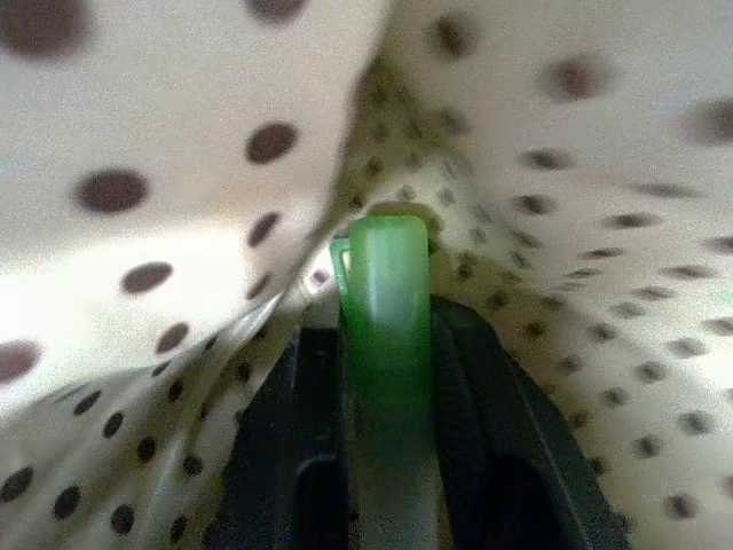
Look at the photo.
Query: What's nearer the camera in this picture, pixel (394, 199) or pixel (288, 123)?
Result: Pixel (288, 123)
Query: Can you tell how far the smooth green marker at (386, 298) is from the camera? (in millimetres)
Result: Around 87 mm
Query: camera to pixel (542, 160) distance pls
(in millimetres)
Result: Around 68 mm
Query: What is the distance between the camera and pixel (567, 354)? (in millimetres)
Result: Around 101 mm
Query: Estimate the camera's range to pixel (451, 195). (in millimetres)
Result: Around 98 mm
